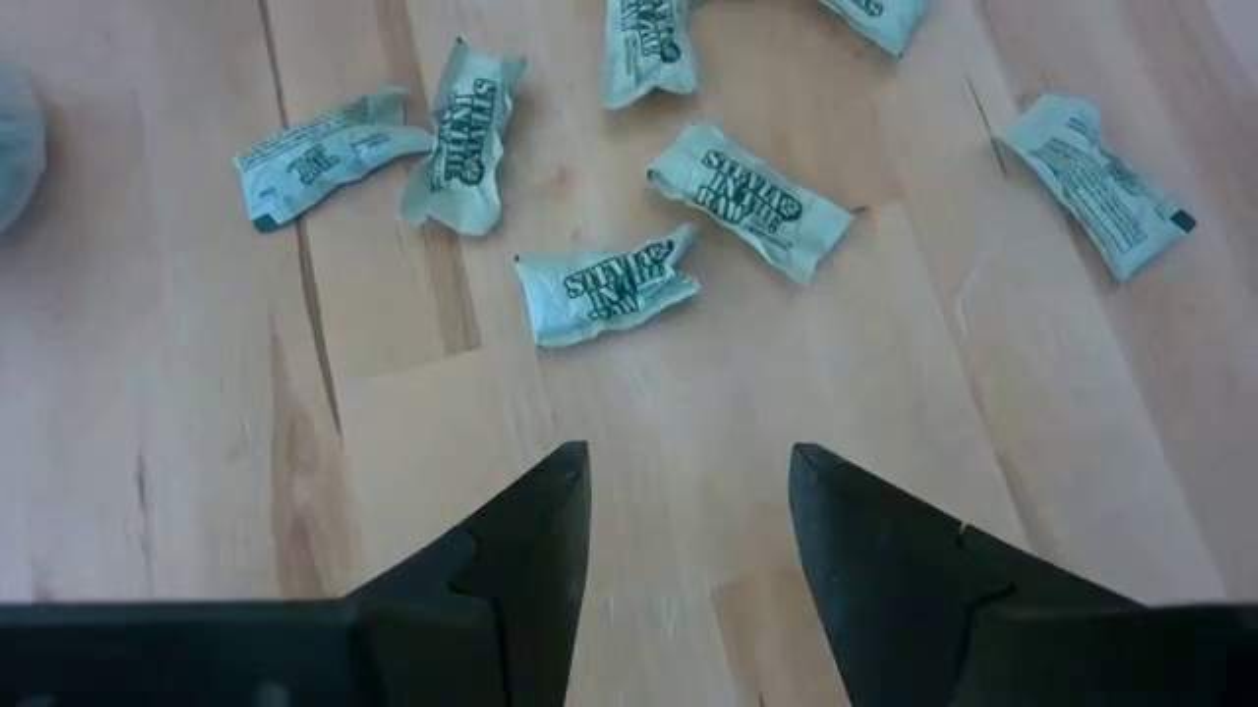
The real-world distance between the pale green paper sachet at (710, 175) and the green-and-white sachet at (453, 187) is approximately 74 mm.
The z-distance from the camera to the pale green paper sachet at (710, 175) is 181 mm.
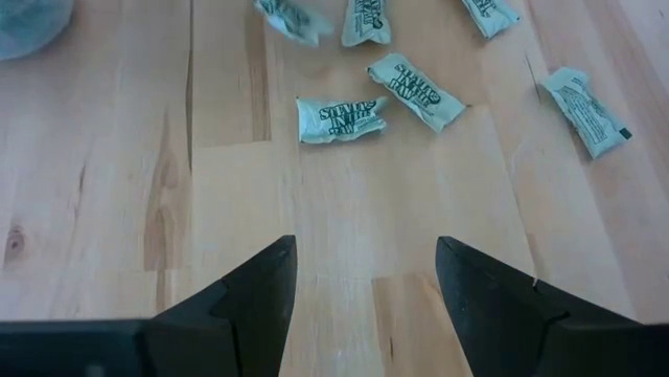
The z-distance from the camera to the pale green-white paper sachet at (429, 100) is 195 mm.
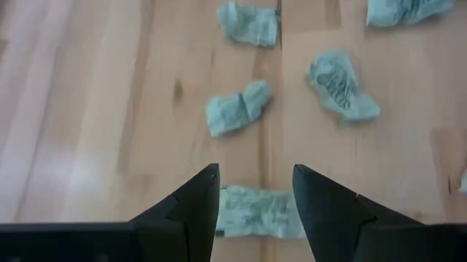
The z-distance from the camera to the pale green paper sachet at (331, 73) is 161 mm.
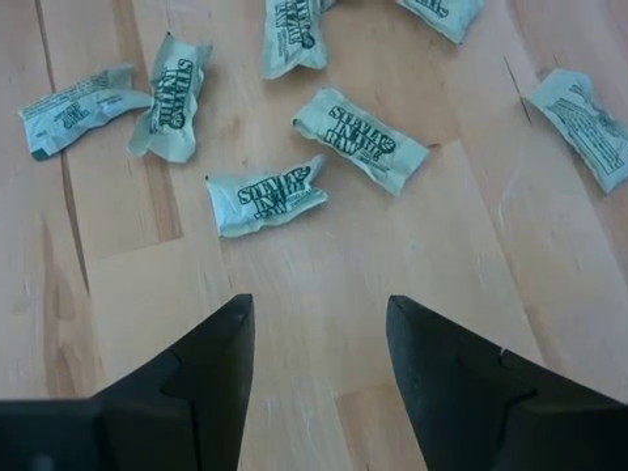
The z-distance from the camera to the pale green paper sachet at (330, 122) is 182 mm.
